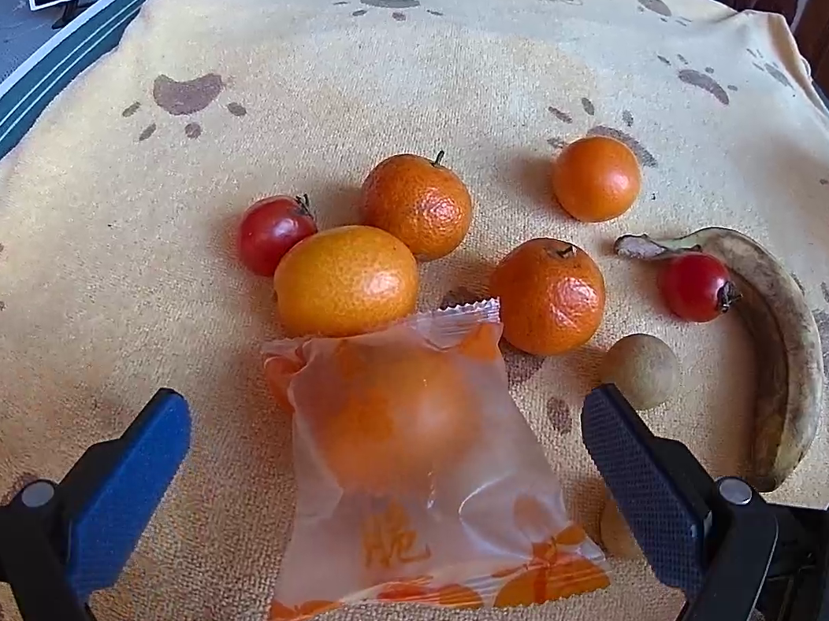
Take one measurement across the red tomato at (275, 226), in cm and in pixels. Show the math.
Physical size ≈ 3.2 cm
Opposite edges: (241, 260), (306, 197)
Size in the image = sqrt((306 - 241)^2 + (260 - 197)^2) = 91 px
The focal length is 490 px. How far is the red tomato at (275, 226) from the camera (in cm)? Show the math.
Distance from the camera = focal length * physical size / size in the image = 490 * 3.2 / 91 = 17.2 cm
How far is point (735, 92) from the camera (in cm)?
29.4
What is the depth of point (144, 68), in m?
0.246
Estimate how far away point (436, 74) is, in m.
0.256
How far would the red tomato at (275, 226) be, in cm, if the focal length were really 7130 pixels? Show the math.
Distance from the camera = focal length * physical size / size in the image = 7130 * 3.2 / 91 = 250.7 cm
